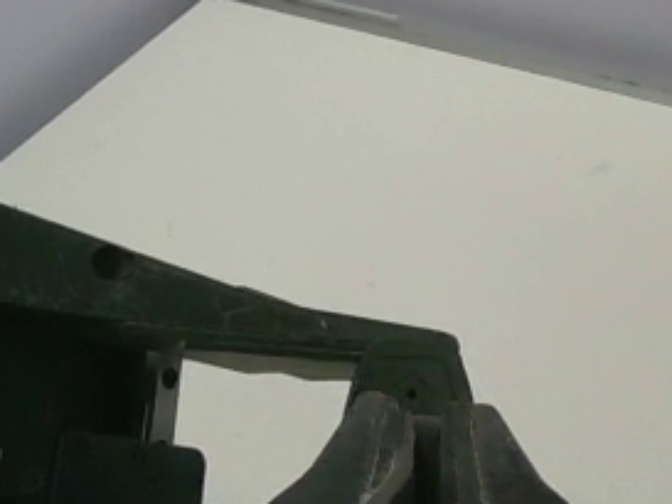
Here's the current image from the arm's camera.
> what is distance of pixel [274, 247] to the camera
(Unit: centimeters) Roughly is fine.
about 64 cm
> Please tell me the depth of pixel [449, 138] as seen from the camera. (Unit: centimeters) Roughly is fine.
about 68 cm
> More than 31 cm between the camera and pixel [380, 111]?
yes
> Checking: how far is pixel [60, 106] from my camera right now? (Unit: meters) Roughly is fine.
about 0.86 m
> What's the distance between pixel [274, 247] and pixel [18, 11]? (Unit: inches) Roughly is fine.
about 13 in
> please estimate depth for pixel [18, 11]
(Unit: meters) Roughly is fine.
about 0.80 m
